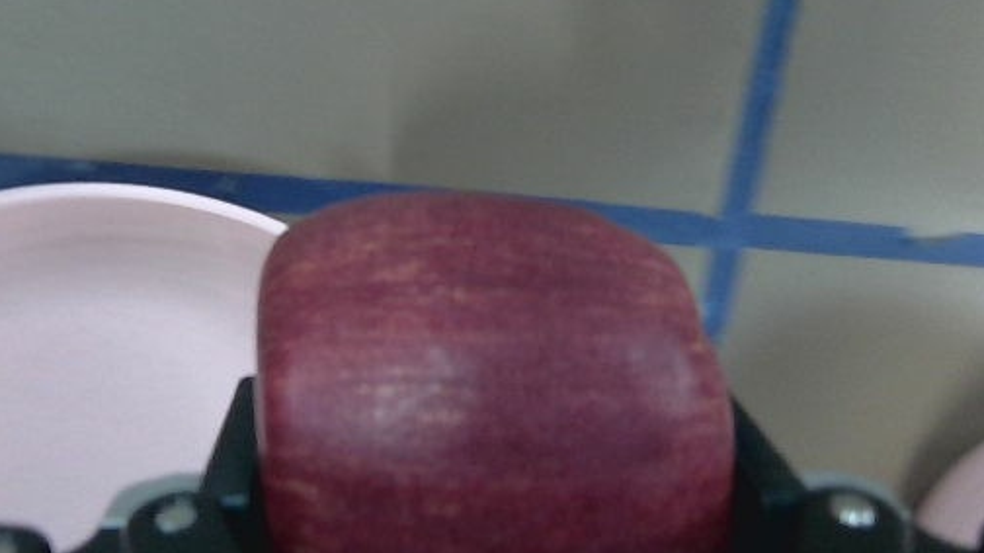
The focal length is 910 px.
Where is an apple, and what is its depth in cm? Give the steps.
Pixel: (496, 409)
Opposite edges: (260, 435), (731, 435)
Size in pixels = 731 - 260 = 471 px
Actual size ~ 6.5 cm
Depth = focal length * actual size / size in pixels = 910 * 6.5 / 471 = 12.6 cm
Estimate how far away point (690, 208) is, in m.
0.253
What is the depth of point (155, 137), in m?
0.229
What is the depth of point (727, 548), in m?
0.128
